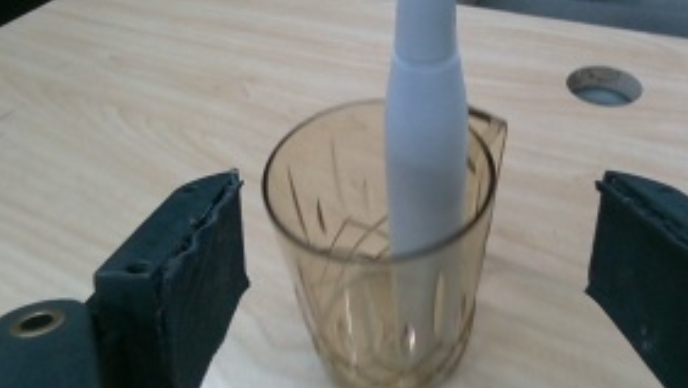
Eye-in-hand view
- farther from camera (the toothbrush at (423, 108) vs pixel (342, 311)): Pixel (342, 311).
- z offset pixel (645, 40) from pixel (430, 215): 23.2 cm.
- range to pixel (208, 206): 8.6 cm.
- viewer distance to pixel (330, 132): 20.1 cm.
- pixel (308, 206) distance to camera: 20.8 cm.
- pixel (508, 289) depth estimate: 25.2 cm.
